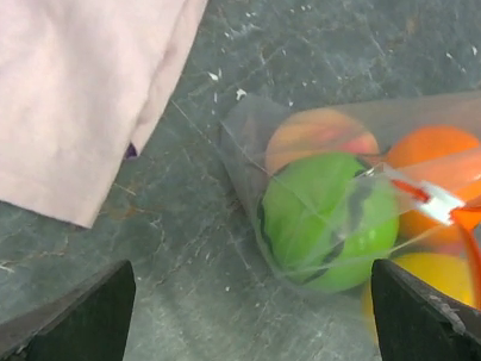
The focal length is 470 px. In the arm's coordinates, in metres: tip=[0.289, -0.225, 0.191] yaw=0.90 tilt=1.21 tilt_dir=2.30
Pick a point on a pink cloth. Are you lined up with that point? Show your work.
Pink cloth: pixel (24, 43)
Going straight down, the gripper lands at: (139, 309)
Offset right in the picture ≈ -0.089 m
Offset up in the picture ≈ 0.160 m
Picture right, in the arm's axes = (cos(yaw), sin(yaw)) = (cos(0.90), sin(0.90)) = (0.622, 0.783)
Picture up, in the arm's axes = (-sin(yaw), cos(yaw)) = (-0.783, 0.622)
Move = offset right · picture right + offset up · picture up = -0.089 · (0.622, 0.783) + 0.160 · (-0.783, 0.622) = (-0.181, 0.030) m
Goal = tip + move = (0.289, -0.225) + (-0.181, 0.030) = (0.108, -0.195) m
Length of the move = √((-0.181)² + 0.030²) = 0.183 m
Lined up (within 0.02 m)? 0.183 ≥ 0.02, so no
